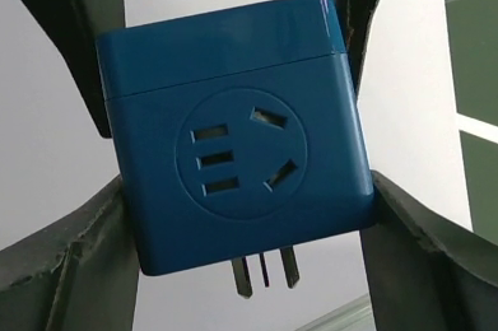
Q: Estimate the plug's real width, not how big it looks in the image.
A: ~0.056 m
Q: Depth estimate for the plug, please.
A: ~0.114 m
